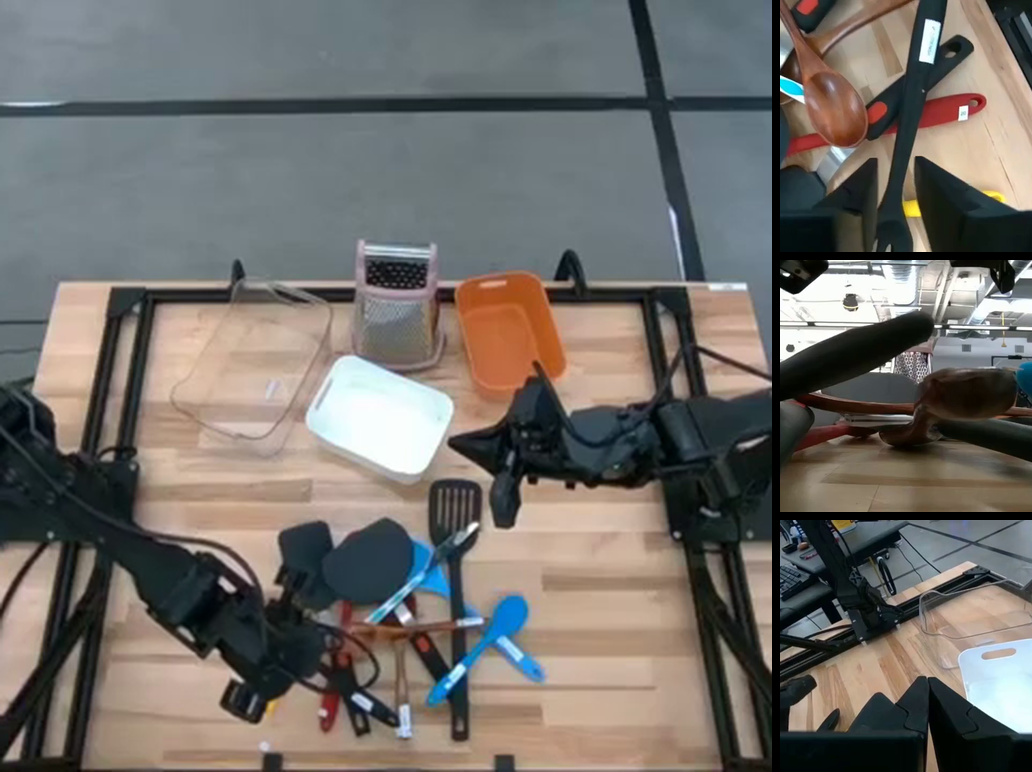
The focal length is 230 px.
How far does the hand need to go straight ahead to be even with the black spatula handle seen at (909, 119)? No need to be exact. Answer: 6 cm
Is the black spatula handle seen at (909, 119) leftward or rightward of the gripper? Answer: right
